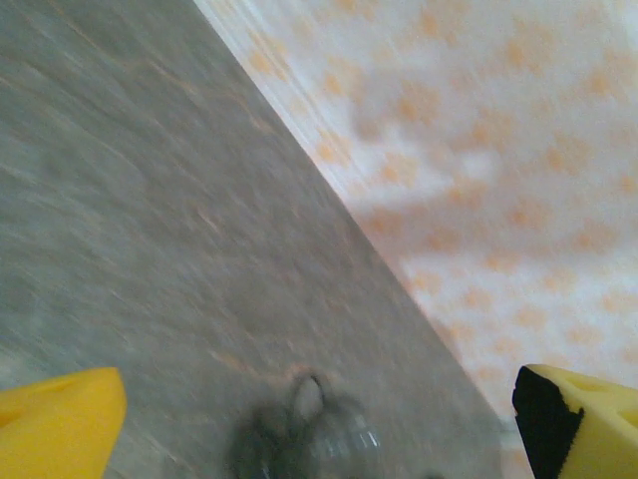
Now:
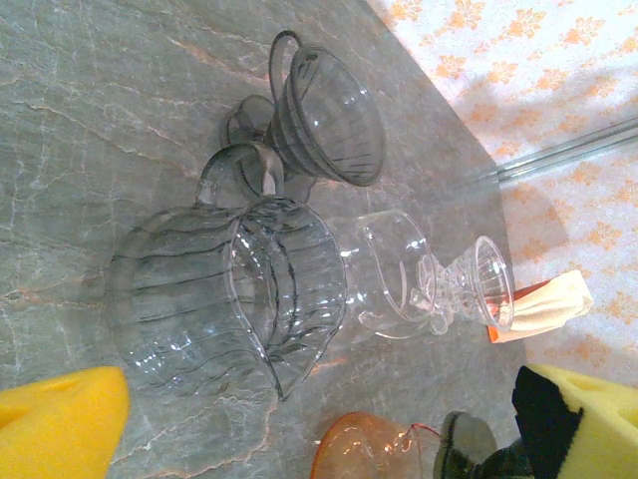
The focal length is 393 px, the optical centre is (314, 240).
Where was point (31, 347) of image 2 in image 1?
out of view
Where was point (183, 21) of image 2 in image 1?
[229, 333]
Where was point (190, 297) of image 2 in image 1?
out of view
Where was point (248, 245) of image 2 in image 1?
out of view
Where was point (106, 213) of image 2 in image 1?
out of view
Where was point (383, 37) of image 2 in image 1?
[401, 304]
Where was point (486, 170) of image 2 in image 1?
[487, 429]
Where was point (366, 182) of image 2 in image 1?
out of view
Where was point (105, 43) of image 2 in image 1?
[156, 371]
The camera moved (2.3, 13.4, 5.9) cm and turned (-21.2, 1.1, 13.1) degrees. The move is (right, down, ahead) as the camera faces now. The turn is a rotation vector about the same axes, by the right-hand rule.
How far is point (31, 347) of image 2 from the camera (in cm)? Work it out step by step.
Same point in image 1: out of view, so can't triangulate
Depth by eye ≈ 17.9 cm
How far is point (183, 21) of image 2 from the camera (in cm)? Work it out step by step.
Same point in image 1: (229, 333)
Lens distortion: small
Without the rotation = (229, 333) rotated by (21.2, -1.1, -13.1) degrees = (230, 204)
Disparity in y = 204 − 21 = 183 px
Pixels from centre = 204 − 240 = -36 px
Depth = (focal length × move down − pixels from centre × move ahead) ÷ disparity = (393 × 13.4 − (-36) × 5.9) ÷ 183 = (5266.2 − (-212.4)) ÷ 183 = 5478.6 ÷ 183 = 29.9 cm
